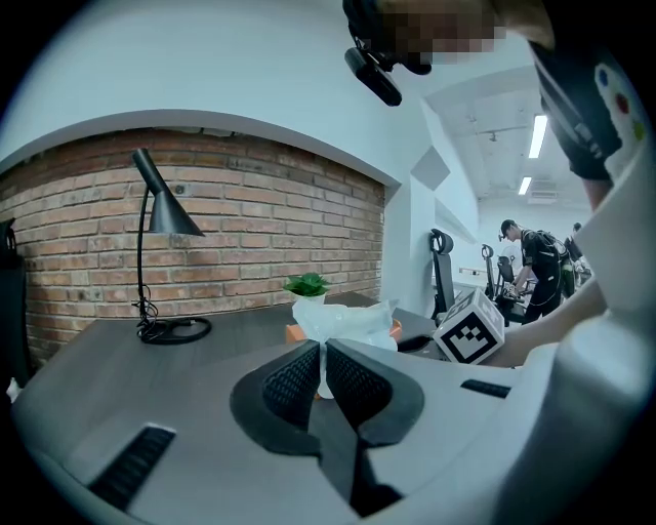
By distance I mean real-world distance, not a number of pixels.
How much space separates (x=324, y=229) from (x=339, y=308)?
0.64m

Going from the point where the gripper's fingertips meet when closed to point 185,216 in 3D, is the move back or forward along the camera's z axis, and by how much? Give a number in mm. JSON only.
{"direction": "forward", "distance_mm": 202}

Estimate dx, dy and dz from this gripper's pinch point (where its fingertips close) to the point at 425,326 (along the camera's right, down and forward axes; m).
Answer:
(0.343, 0.178, 0.361)

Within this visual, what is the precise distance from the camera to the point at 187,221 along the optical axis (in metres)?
0.31

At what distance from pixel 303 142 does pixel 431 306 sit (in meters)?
1.44

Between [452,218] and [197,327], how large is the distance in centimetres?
261.6

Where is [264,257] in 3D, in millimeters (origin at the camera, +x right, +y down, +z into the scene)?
(-245, -14, 591)

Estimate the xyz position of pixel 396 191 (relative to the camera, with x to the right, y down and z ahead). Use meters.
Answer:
(0.448, -0.455, 0.900)

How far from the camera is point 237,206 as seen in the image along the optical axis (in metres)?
0.51

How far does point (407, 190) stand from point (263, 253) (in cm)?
88.6

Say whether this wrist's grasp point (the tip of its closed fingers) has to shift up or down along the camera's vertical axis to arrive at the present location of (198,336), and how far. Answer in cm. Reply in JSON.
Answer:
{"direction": "down", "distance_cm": 15.8}

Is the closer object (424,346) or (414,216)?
(424,346)

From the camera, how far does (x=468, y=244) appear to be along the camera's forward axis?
10.713 feet

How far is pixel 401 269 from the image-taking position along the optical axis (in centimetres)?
91.5

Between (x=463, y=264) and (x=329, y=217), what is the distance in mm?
4029

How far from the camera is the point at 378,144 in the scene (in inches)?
27.94

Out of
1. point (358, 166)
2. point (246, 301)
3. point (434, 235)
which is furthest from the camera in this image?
point (434, 235)

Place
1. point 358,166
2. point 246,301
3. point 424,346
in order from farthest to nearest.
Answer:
point 358,166
point 246,301
point 424,346

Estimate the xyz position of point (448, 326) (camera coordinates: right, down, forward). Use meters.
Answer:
(0.149, 0.080, 0.152)

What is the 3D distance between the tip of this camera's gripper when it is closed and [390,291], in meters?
0.98

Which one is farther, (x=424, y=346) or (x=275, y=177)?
(x=275, y=177)

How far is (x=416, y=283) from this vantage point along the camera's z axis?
0.95 metres

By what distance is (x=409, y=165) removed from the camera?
0.79m

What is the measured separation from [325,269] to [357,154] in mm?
573

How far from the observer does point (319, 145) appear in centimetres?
54.5

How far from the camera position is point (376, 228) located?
96.0cm

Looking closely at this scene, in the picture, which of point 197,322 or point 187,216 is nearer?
point 187,216
